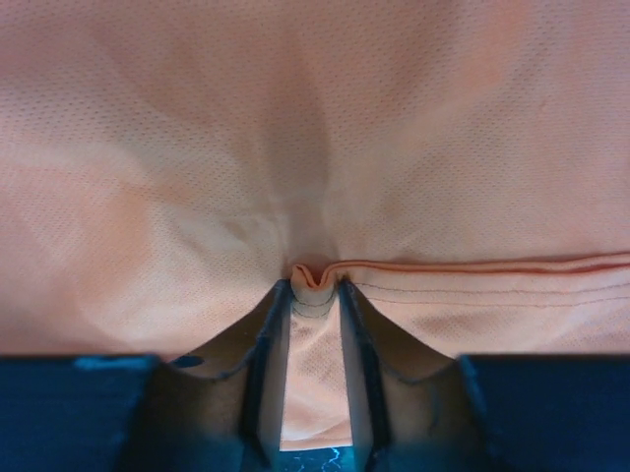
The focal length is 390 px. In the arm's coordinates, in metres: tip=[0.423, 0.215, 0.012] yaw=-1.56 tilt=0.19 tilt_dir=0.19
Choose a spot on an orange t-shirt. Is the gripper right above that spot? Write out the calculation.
Orange t-shirt: pixel (315, 147)
Where the gripper would land: (314, 290)
Gap right in the image ≈ 0.001 m
Gap up in the image ≈ 0.059 m
Image right, in the arm's axes = (cos(yaw), sin(yaw)) = (cos(-1.56), sin(-1.56)) = (0.011, -1.000)
Image up, in the arm's axes = (-sin(yaw), cos(yaw)) = (1.000, 0.011)
Move = gap right * image right + gap up * image up = 0.001 * (0.011, -1.000) + 0.059 * (1.000, 0.011) = (0.059, 0.000) m
New position = tip + move = (0.423, 0.215) + (0.059, 0.000) = (0.482, 0.215) m
Distance to move = sqrt(0.059^2 + 0.000^2) = 0.059 m
Lined up (within 0.02 m)? 0.059 >= 0.02, so no
